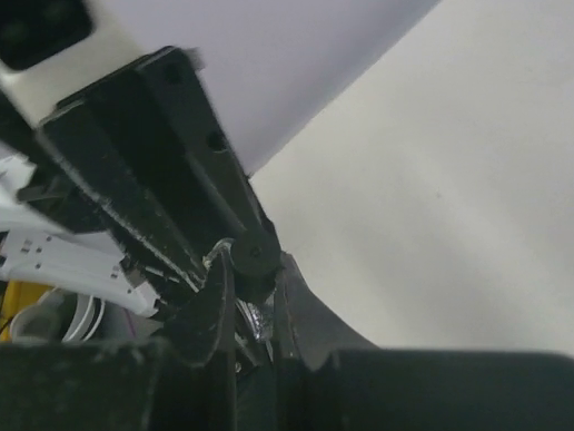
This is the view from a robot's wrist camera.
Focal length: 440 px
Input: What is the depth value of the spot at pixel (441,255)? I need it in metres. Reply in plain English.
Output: Close to 0.514 meters.
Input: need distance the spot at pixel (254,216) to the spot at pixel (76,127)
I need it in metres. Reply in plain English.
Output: Best guess: 0.077 meters.
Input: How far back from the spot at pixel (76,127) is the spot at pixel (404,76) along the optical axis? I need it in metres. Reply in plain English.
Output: My estimate is 0.516 meters.
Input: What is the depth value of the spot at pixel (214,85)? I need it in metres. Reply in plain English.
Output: 0.744 meters.
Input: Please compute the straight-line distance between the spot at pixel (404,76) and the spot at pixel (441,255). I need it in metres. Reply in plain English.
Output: Looks like 0.309 meters.
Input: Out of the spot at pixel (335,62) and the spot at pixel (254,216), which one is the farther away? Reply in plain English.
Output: Probably the spot at pixel (335,62).
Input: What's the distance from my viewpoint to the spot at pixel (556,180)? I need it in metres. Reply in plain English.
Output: It's 0.472 meters away.
